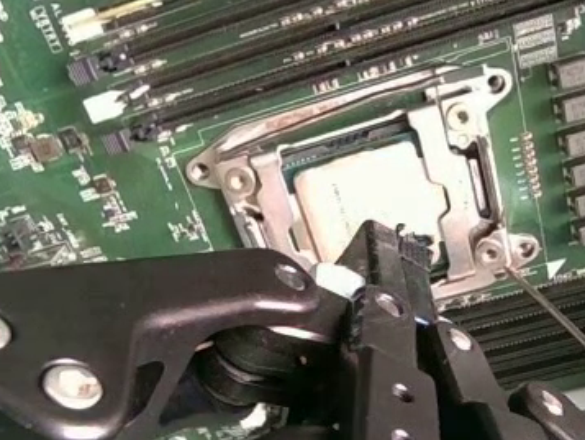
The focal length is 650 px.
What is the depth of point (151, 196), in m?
0.210
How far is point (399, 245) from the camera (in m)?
0.160
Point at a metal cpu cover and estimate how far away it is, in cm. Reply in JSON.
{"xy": [431, 183], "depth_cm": 20.1}
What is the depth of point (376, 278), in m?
0.139
